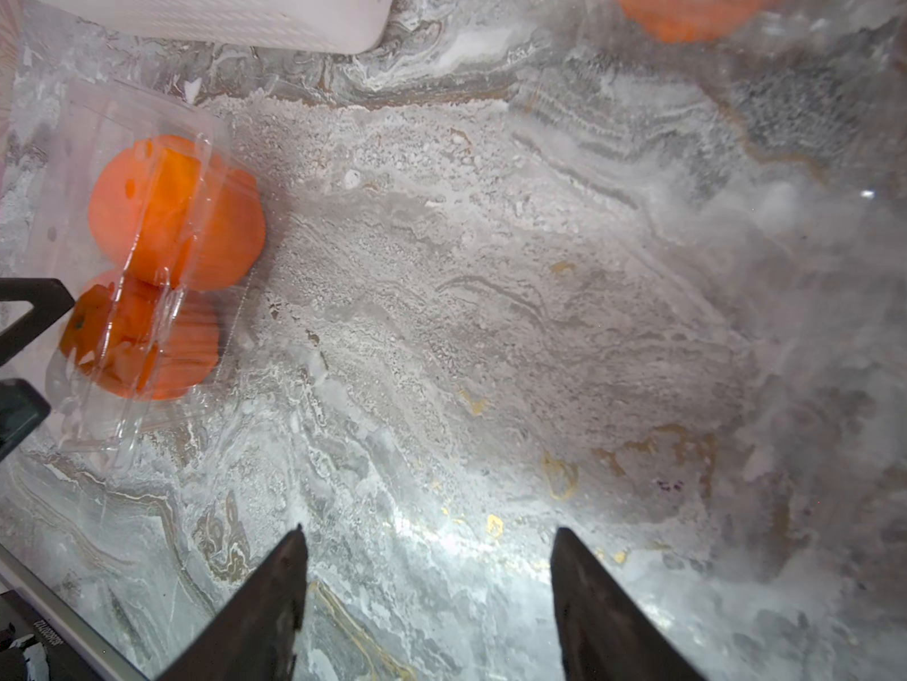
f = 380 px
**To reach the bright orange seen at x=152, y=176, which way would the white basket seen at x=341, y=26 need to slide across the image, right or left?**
left

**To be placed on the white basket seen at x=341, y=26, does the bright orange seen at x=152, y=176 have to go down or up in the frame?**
up

